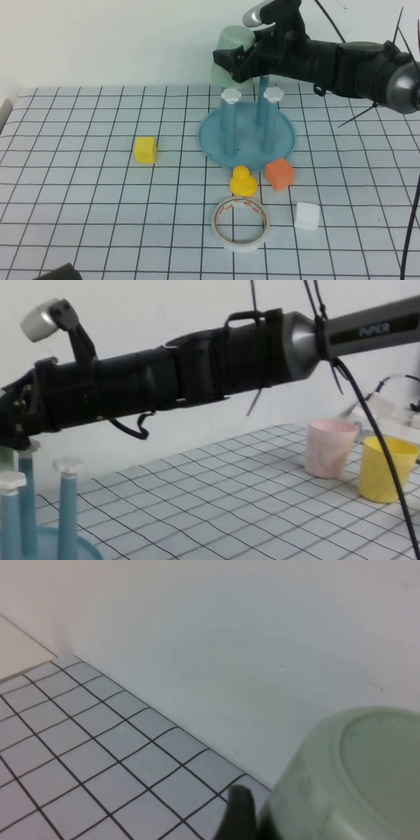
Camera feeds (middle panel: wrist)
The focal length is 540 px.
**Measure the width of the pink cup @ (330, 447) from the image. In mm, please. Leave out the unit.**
74

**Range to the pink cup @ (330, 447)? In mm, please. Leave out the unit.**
960

